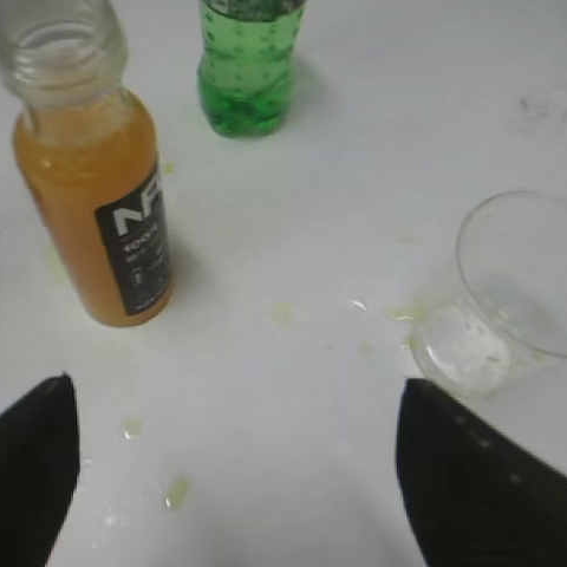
Input: Looking at the wrist feed, should the fingers be moved up or down to point at the bottle at pixel 249,34? Reply in plain English.
Output: Up from the camera's view.
Input: Where is the bottle at pixel 249,34 left-right relative to the gripper fingers, and how far? Reply in plain English.
Output: Should be 0.009 metres to the right.
Input: Tell me the along-axis distance from the gripper's tips to the bottle at pixel 249,34. Reply in plain English.
Output: Looks like 0.234 metres.
